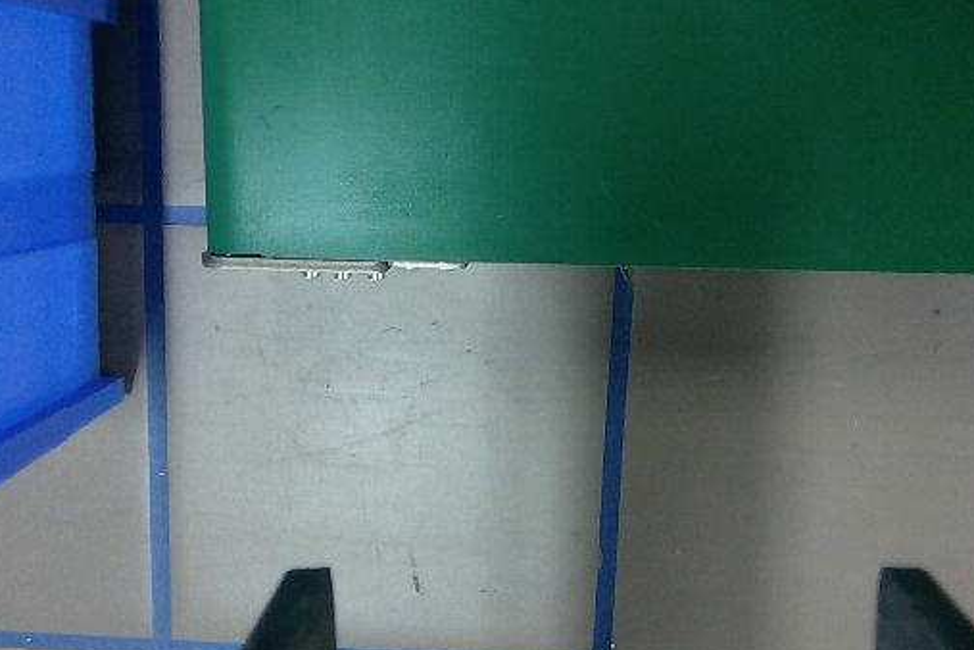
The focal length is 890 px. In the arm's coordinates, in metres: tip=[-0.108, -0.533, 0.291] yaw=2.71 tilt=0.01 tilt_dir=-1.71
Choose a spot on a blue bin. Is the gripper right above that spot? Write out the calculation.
Blue bin: pixel (16, 385)
Where the gripper would land: (574, 313)
Offset right in the picture ~ -0.243 m
Offset up in the picture ~ -0.014 m
Picture right, in the arm's axes = (cos(yaw), sin(yaw)) = (cos(2.71), sin(2.71)) = (-0.908, 0.418)
Picture up, in the arm's axes = (-sin(yaw), cos(yaw)) = (-0.418, -0.908)
Move = offset right * picture right + offset up * picture up = -0.243 * (-0.908, 0.418) + (-0.014) * (-0.418, -0.908) = (0.226, -0.089) m
Goal = tip + move = (-0.108, -0.533) + (0.226, -0.089) = (0.118, -0.622) m
Length of the move = sqrt(0.226**2 + (-0.089)**2) = 0.243 m
Lined up (within 0.02 m)? 0.243 >= 0.02, so no
